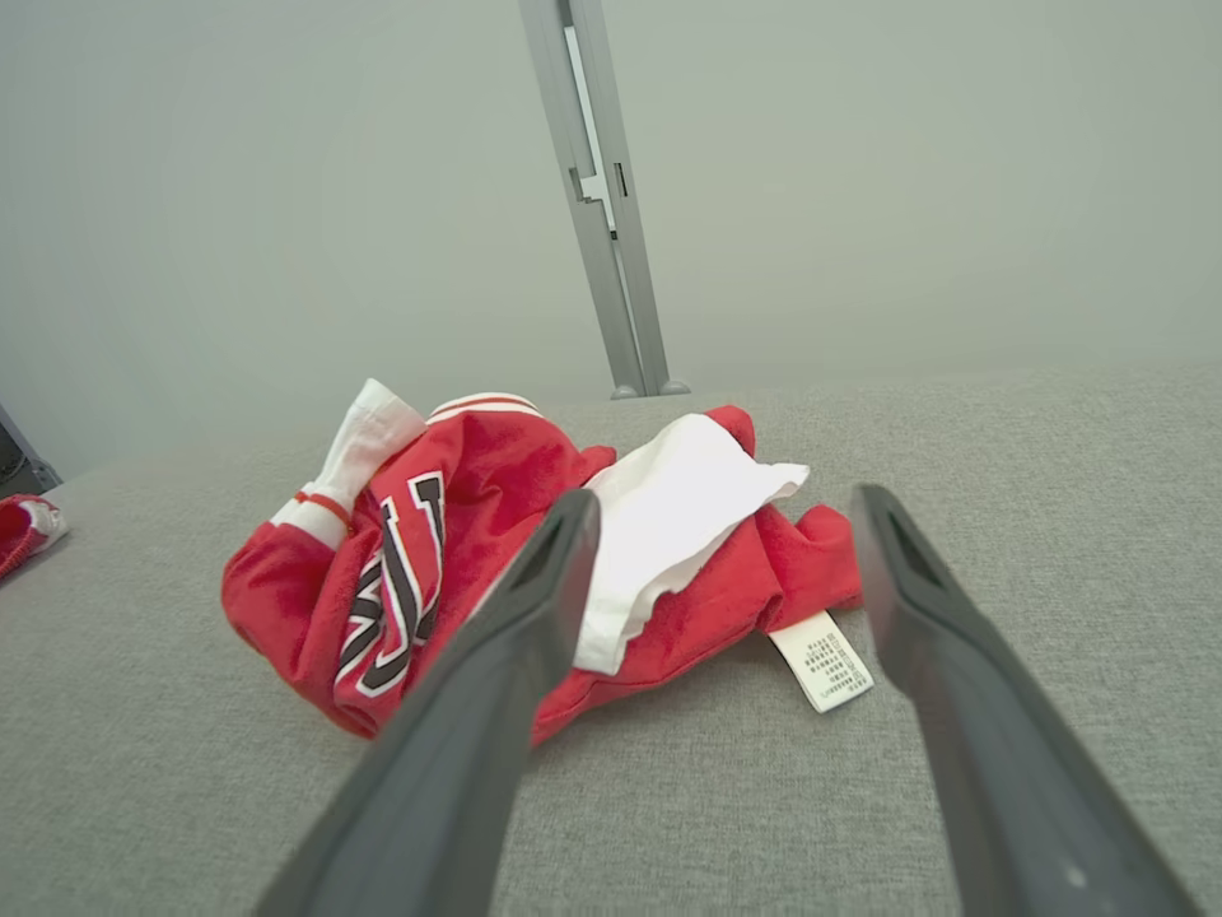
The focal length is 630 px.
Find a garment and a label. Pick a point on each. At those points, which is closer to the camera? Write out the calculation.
Garment: pixel (485, 510), depth ≈ 25.0 cm
Label: pixel (824, 660), depth ≈ 21.5 cm
Comparison: 21.5 < 25.0
Closer to the camera: label
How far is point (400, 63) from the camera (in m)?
0.638
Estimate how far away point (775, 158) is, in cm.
64.8
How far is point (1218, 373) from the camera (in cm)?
38.3
